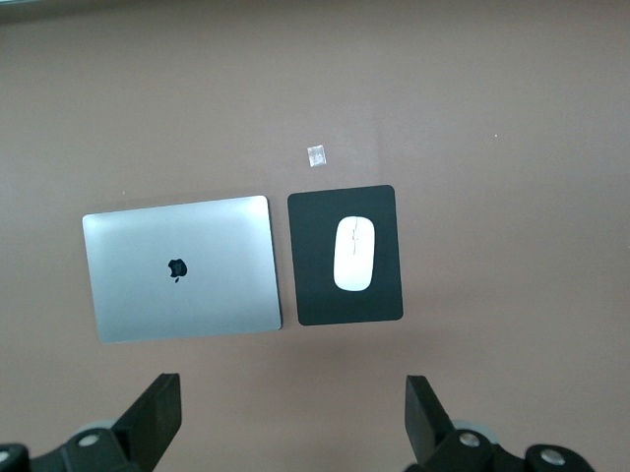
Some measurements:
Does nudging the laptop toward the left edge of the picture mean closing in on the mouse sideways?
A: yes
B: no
B
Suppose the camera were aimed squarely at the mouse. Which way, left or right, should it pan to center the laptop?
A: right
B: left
B
